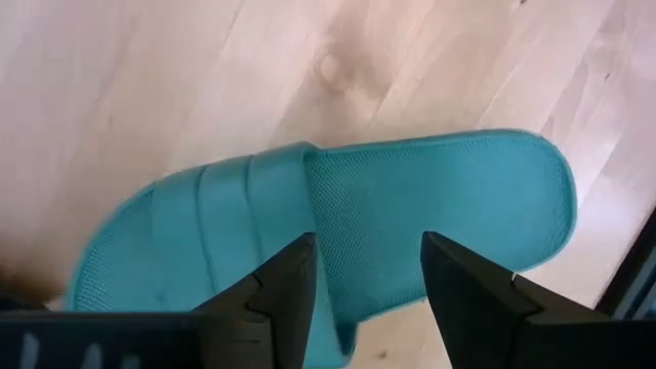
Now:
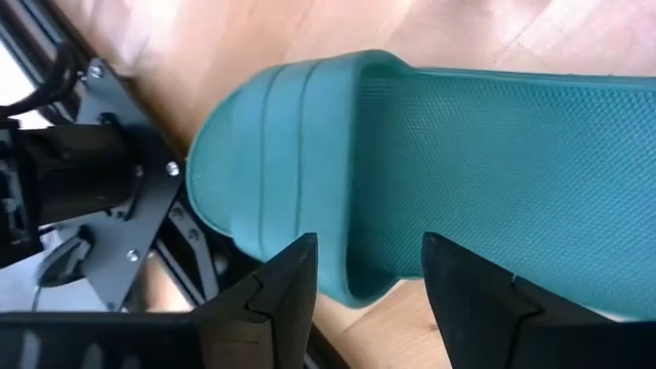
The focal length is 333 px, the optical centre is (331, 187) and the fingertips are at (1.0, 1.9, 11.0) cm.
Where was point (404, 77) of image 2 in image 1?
[317, 158]
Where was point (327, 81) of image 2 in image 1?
[272, 174]
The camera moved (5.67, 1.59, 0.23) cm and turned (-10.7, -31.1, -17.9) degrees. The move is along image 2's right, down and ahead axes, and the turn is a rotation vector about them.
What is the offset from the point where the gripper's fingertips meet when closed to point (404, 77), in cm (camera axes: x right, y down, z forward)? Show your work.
In image 1: (317, 158)
Lens distortion: small
Without the rotation = (317, 158) rotated by (10.7, 31.1, 17.9) degrees = (537, 112)
Shift in x = 537 - 404 = 133 px
Pixels from centre = 537 - 331 = 206 px
Depth = (focal length * move right - pixels from centre * move ahead) / shift = (333 * 5.67 - 206 * 0.23) / 133 = (1888.11 - 47.38) / 133 = 1840.73 / 133 = 13.8 cm
Right of the camera = (x - centre x) * depth / focal length = (404 - 331) * 13.8 / 333 = 3.0 cm
Down from the camera = (y - centre y) * depth / focal length = (77 - 187) * 13.8 / 333 = -4.6 cm
Offset = (right, down, depth) - fingertips = (3.0, -4.6, 13.8) - (1.0, 1.9, 11.0) = (2.0, -6.5, 2.8) cm
Would the fingertips close on that exact spot? no
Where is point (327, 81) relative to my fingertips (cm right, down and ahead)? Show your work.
In image 1: (272, 174)
Lens distortion: small
Without the rotation = (272, 174) rotated by (10.7, 31.1, 17.9) degrees = (476, 118)
Shift in x = 476 - 327 = 149 px
Pixels from centre = 476 - 331 = 145 px
Depth = (focal length * move right - pixels from centre * move ahead) / shift = (333 * 5.67 - 145 * 0.23) / 149 = (1888.11 - 33.35) / 149 = 1854.76 / 149 = 12.4 cm
Right of the camera = (x - centre x) * depth / focal length = (327 - 331) * 12.4 / 333 = -0.1 cm
Down from the camera = (y - centre y) * depth / focal length = (81 - 187) * 12.4 / 333 = -3.9 cm
Offset = (right, down, depth) - fingertips = (-0.1, -3.9, 12.4) - (1.0, 1.9, 11.0) = (-1.1, -5.8, 1.4) cm
Would the fingertips close on that exact spot? no
